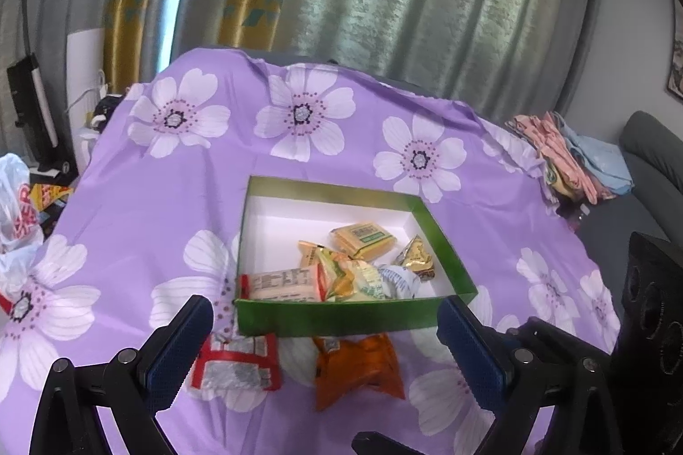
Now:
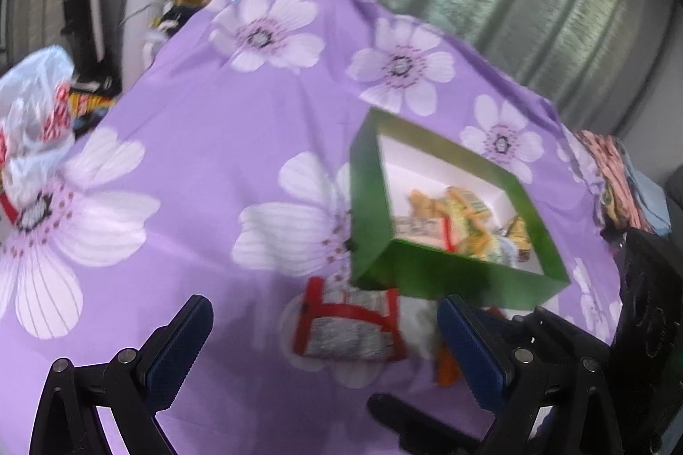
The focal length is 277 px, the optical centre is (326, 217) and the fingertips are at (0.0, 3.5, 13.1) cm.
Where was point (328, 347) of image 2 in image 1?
[213, 383]
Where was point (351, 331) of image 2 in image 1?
[229, 370]
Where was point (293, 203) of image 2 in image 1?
[192, 275]
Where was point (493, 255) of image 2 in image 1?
[367, 289]
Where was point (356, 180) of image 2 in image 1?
[240, 246]
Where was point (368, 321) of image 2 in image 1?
[244, 361]
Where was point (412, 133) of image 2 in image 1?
[293, 187]
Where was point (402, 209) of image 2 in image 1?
[291, 259]
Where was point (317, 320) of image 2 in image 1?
[207, 363]
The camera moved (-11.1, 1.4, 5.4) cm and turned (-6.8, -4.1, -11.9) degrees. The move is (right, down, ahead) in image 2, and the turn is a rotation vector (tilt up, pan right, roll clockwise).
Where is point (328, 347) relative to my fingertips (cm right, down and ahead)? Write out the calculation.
Match in image 1: (213, 383)
Lens distortion: too large to triangulate
Estimated depth ≈ 16.9 cm
Right of the camera ≈ 0.1 cm
Down from the camera ≈ 8.6 cm
From the fingertips = (right, down, depth) - fingertips = (0.1, 8.6, 16.9) - (0.0, 3.5, 13.1) = (0.1, 5.1, 3.8) cm
If I closed now, would that point be between the fingertips? no
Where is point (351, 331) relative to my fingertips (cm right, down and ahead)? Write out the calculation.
Match in image 1: (229, 370)
Lens distortion: too large to triangulate
Estimated depth ≈ 17.6 cm
Right of the camera ≈ 1.7 cm
Down from the camera ≈ 7.7 cm
From the fingertips = (right, down, depth) - fingertips = (1.7, 7.7, 17.6) - (0.0, 3.5, 13.1) = (1.7, 4.2, 4.5) cm
If I closed now, would that point be between the fingertips? no
